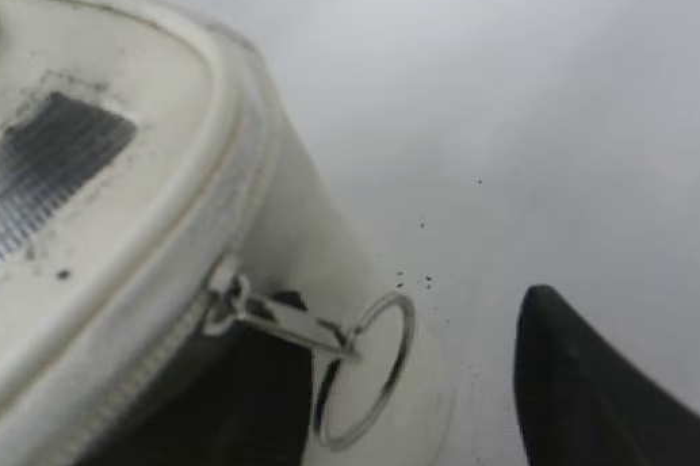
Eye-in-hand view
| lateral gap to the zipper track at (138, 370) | Left by 3.4 centimetres |
